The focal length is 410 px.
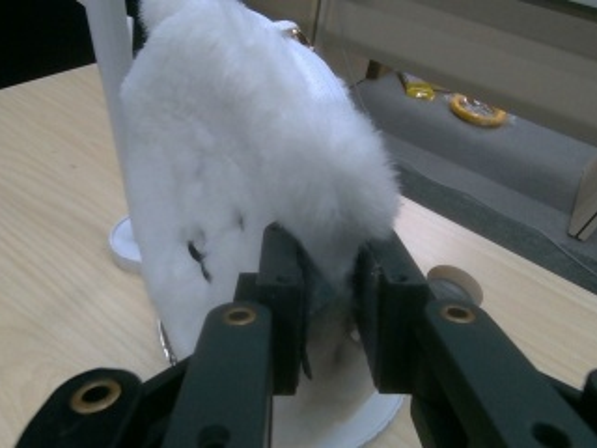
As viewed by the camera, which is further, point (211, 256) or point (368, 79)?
point (368, 79)

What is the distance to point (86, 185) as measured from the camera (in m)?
0.37

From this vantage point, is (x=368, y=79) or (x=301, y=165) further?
(x=368, y=79)

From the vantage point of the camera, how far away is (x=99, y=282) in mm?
302

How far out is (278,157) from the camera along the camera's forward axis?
90mm

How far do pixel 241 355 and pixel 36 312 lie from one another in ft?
0.92

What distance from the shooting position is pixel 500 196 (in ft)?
5.26

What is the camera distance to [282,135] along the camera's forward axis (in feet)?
0.29

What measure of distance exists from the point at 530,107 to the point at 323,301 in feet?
4.84

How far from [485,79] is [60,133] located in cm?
131.2

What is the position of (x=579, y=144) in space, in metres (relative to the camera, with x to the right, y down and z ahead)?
(1.375, -0.389, 2.008)

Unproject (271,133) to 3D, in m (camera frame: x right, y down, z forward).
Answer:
(-0.006, -0.020, 0.090)

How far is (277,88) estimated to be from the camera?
0.09 m

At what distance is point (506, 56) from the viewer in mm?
1271

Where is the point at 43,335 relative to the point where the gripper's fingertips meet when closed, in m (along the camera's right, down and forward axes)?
(-0.177, 0.068, 0.154)

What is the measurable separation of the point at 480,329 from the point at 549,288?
0.36 metres

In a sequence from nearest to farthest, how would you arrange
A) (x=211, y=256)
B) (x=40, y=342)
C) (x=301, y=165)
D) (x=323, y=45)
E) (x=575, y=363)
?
(x=301, y=165), (x=211, y=256), (x=40, y=342), (x=575, y=363), (x=323, y=45)

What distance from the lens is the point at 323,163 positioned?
85 mm

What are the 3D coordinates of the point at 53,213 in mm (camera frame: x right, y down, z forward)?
(-212, -9, 344)

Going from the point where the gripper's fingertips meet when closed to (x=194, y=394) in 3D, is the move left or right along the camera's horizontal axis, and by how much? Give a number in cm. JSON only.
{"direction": "left", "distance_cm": 2.0}

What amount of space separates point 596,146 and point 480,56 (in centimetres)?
45.2

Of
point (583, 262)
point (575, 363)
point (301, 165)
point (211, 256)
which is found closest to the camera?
point (301, 165)

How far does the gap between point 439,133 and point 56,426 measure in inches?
78.89

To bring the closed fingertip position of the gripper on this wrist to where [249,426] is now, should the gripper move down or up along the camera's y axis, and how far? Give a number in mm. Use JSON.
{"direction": "down", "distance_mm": 18}

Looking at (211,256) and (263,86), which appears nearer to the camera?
(263,86)

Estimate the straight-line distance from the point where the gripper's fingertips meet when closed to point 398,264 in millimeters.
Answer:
34

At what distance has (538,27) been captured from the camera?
46.84 inches
